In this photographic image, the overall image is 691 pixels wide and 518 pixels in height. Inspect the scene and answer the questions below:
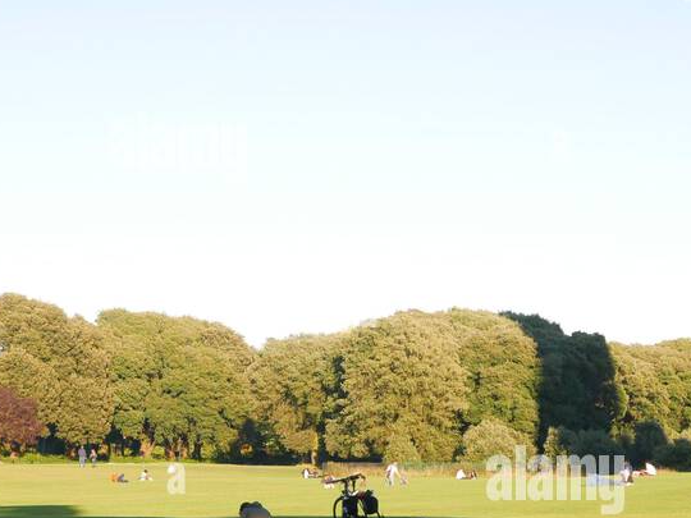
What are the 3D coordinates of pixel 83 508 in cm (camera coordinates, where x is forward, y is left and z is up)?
(5007, 913, -873)

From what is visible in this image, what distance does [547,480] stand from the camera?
71.0 meters

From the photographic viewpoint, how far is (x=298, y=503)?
54494 mm

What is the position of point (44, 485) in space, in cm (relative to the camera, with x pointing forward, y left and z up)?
(7707, 1622, -1225)

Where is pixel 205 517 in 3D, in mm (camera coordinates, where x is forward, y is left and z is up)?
(42579, 4133, -7605)

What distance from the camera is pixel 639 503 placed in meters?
47.5

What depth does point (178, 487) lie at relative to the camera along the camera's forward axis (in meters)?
72.2

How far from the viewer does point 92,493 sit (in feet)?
219

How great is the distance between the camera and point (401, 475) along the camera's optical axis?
262 feet

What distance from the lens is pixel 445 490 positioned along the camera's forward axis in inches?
2540

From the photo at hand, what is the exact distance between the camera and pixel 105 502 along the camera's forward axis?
55.7 metres

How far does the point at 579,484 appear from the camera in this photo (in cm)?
6568
